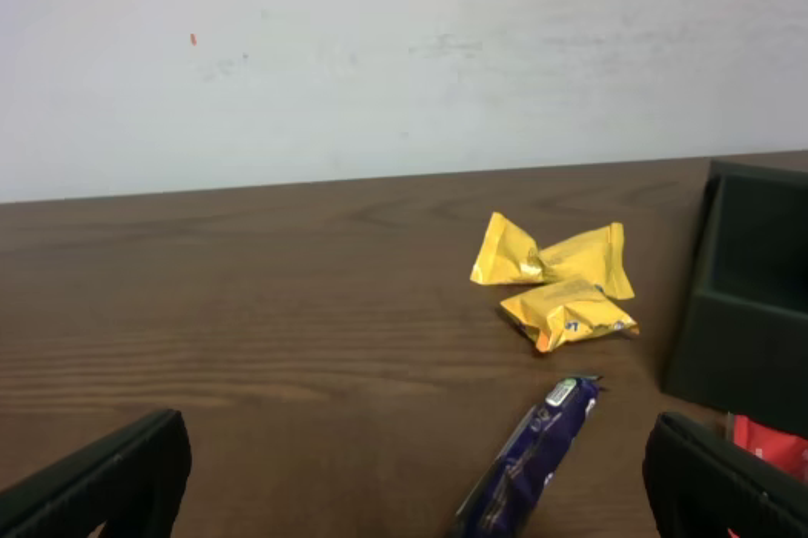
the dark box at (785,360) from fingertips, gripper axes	Right: 18.6 cm, down: 7.9 cm and forward: 12.8 cm
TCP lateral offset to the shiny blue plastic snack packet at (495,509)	Right: 3.7 cm
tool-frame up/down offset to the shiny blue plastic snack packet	Down: 11.7 cm
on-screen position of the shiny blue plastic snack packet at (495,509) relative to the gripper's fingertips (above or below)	Below
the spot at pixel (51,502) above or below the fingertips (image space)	Below
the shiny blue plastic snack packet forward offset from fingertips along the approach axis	7.5 cm
